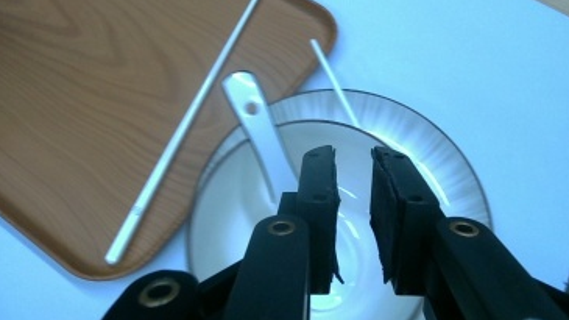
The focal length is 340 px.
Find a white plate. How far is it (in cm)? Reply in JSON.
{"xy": [452, 169], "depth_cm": 22.7}
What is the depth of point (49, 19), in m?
0.276
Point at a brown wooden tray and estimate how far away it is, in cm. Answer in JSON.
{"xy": [74, 92], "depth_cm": 25.2}
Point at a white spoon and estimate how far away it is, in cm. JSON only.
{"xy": [253, 119], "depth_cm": 16.6}
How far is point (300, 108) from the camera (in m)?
0.236
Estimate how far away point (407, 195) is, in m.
0.078
